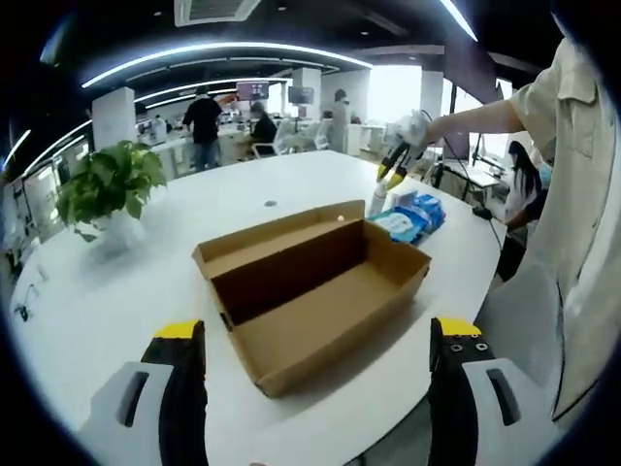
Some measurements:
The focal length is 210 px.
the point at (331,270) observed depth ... 38 centimetres
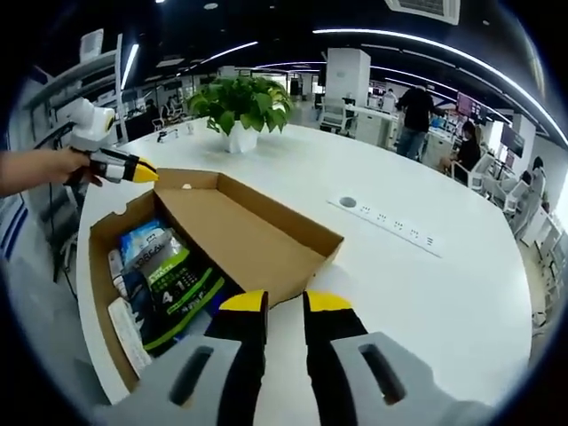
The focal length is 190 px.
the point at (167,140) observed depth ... 91 centimetres
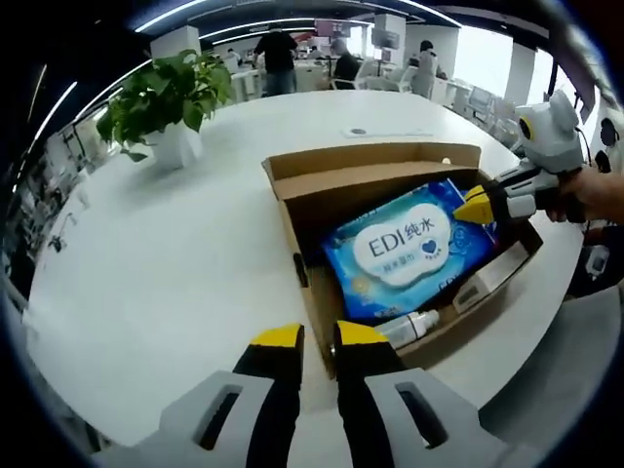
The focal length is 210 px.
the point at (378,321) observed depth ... 18 centimetres
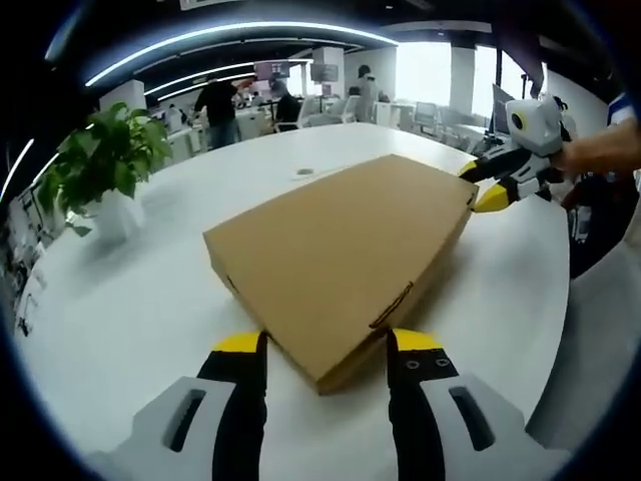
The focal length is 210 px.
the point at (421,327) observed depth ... 19 centimetres
